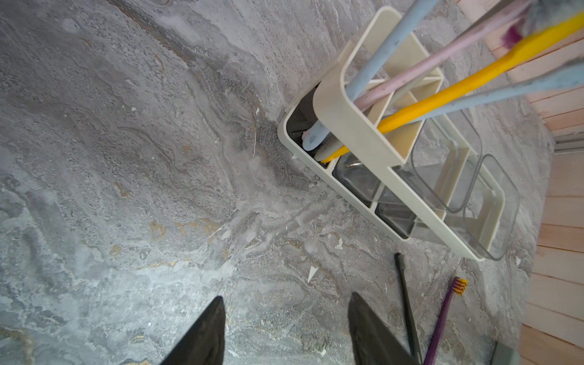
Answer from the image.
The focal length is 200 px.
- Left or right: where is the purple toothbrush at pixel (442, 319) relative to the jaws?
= right
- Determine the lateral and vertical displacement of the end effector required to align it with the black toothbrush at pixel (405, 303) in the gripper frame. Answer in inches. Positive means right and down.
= (6.8, 7.3)
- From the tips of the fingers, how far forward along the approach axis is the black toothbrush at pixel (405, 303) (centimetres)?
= 12.9
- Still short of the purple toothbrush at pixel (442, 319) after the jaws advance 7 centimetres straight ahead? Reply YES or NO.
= YES
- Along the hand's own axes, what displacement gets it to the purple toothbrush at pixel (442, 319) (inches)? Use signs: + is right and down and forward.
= (9.7, 9.2, 5.4)
